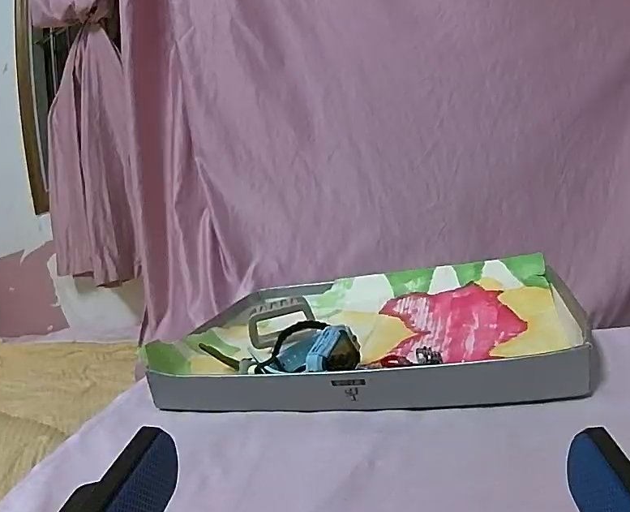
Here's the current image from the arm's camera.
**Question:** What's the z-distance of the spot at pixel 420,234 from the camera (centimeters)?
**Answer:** 112.4 cm

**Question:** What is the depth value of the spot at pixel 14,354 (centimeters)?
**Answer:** 174.9 cm

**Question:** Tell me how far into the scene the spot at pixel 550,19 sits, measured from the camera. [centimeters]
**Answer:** 96.2 cm

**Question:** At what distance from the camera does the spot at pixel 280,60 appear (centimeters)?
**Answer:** 115.7 cm

